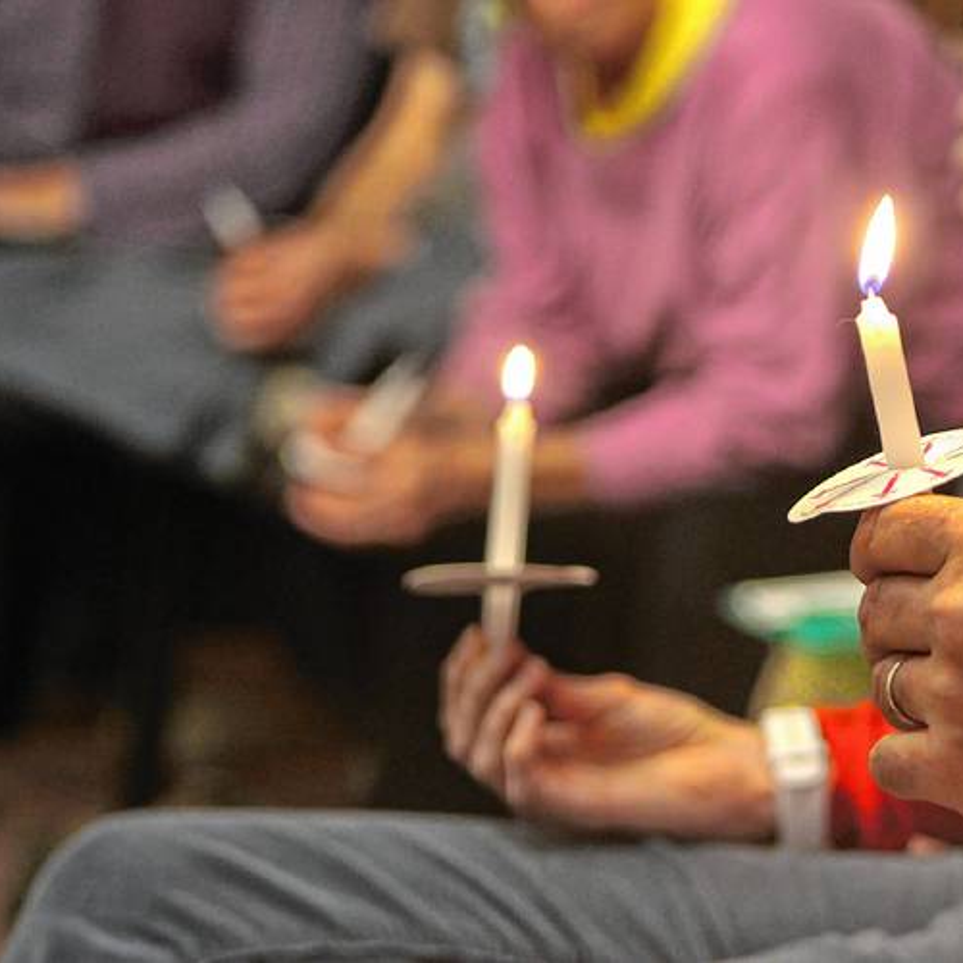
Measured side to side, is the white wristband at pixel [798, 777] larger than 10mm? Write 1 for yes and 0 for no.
1
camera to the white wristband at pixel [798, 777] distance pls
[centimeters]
138.8
